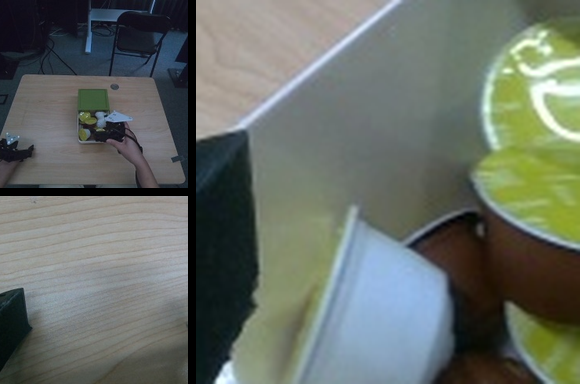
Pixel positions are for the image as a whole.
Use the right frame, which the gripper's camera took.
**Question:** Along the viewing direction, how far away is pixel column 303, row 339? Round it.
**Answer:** About 16 cm.

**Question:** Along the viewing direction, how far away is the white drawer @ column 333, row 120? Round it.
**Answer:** About 18 cm.

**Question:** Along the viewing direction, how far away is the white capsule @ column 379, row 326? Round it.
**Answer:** About 16 cm.

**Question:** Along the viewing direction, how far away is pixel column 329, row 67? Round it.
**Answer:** About 17 cm.

